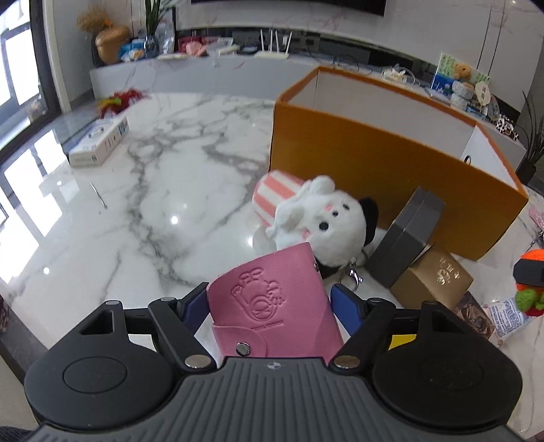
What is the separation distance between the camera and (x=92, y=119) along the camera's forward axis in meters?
1.406

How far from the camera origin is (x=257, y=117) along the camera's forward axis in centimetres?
44.8

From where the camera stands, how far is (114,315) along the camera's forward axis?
3.03 inches

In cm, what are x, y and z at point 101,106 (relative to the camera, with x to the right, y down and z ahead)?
(-42.8, -30.3, 47.3)

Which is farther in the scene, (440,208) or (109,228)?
(109,228)

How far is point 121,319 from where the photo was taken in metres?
0.076

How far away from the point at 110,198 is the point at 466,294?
438mm

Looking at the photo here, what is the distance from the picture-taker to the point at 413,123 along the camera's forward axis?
354 millimetres

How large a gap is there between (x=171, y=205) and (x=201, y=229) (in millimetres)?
57

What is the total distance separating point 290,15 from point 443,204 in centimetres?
161.7

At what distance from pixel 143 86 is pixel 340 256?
78.88 inches

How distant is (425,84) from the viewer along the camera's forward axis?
123.5 centimetres

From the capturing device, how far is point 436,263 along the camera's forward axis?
0.196m

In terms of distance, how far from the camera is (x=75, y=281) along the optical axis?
0.676ft

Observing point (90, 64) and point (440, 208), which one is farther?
point (90, 64)

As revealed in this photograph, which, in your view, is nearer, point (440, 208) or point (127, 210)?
point (440, 208)

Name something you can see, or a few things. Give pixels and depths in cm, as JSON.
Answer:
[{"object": "white carton", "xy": [99, 141], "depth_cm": 32.8}, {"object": "thin metal pick", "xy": [98, 194], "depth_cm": 29.1}, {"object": "pink leather card holder", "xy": [272, 303], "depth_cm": 13.4}, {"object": "white plush toy", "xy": [320, 218], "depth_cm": 19.8}, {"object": "gold box", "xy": [434, 281], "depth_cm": 18.4}]

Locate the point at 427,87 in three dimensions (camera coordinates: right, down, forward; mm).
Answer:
(975, -887, 1208)
